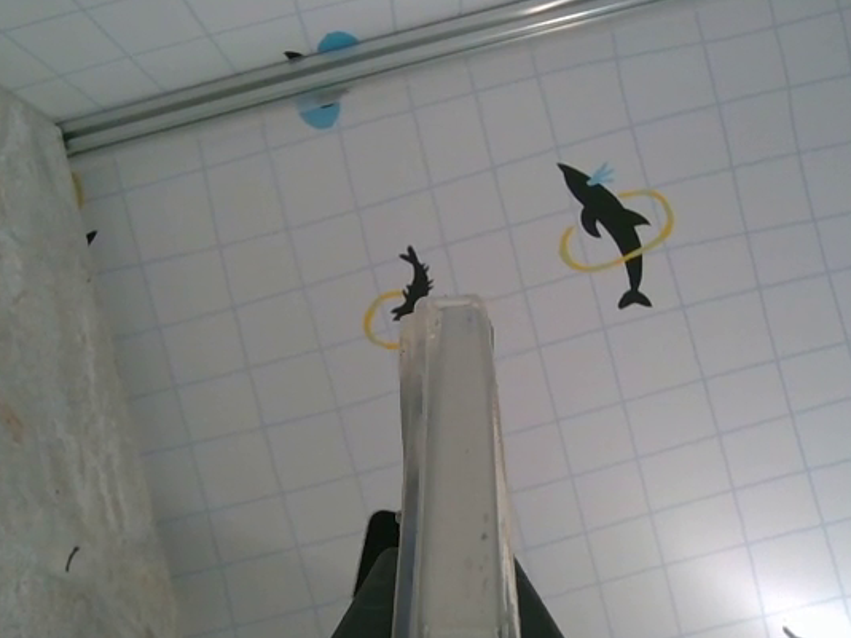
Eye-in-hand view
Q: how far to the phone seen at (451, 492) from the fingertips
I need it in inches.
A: 1.1
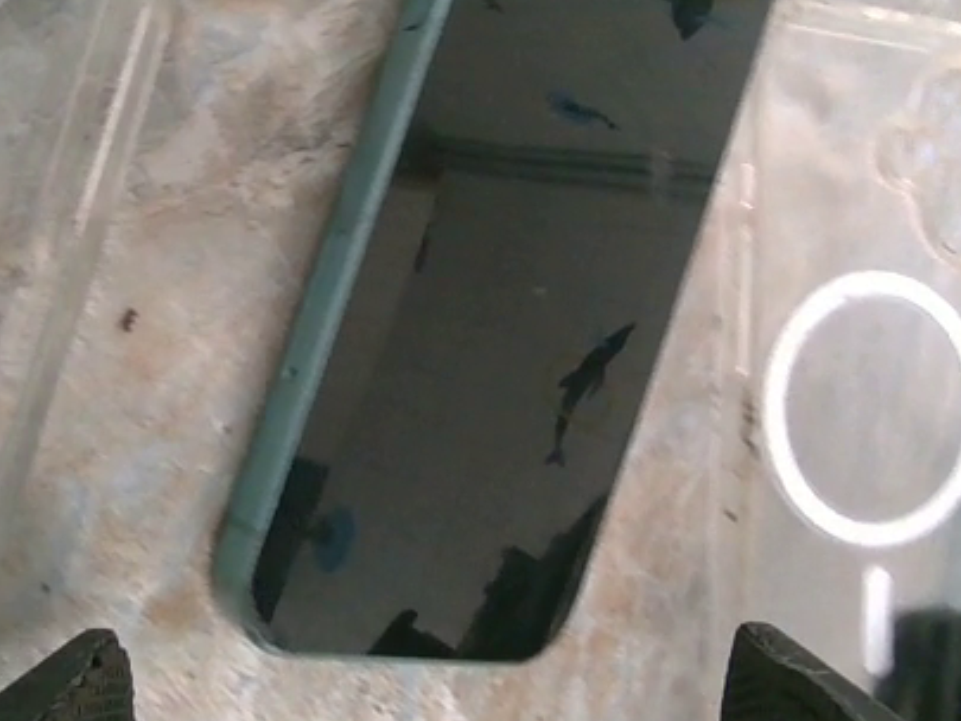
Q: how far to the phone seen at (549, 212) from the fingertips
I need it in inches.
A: 2.7
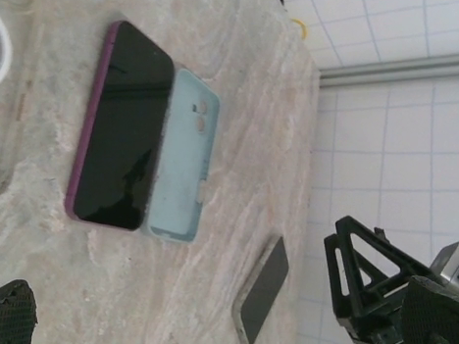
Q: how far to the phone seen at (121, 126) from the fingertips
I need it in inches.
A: 8.0
